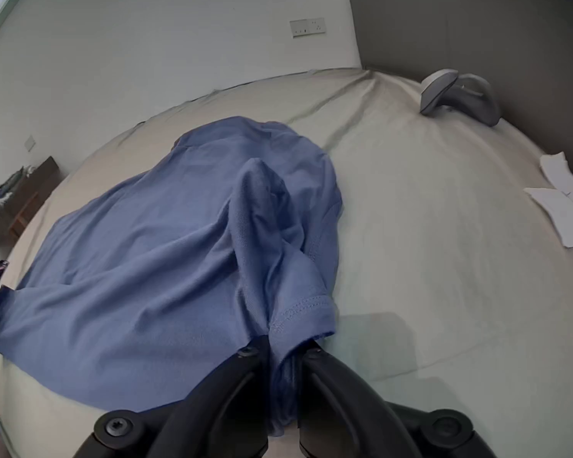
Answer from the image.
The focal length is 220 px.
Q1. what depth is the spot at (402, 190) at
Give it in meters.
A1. 0.182

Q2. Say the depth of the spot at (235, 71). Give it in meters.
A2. 0.964

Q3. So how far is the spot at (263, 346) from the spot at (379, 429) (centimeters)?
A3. 6.5

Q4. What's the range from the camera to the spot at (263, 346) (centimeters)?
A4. 9.2

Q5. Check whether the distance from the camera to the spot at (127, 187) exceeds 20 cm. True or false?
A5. true

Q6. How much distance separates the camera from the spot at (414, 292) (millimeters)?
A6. 117

